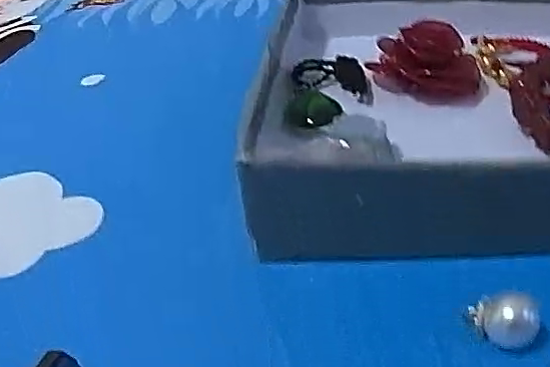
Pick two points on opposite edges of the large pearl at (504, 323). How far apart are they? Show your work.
Real size ≈ 1.6 cm
Edges: (474, 330), (540, 316)
Size in pixels = √((540 - 474)² + (330 - 316)²) = 67 px
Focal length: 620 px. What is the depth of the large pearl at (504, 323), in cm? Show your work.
Depth = focal length · real size / size in pixels = 620 · 1.6 / 67 = 14.8 cm
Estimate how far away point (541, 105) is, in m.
0.211
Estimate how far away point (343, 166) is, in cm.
15.3
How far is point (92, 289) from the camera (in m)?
0.168
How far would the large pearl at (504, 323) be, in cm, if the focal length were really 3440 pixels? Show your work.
Depth = focal length · real size / size in pixels = 3440 · 1.6 / 67 = 82.1 cm
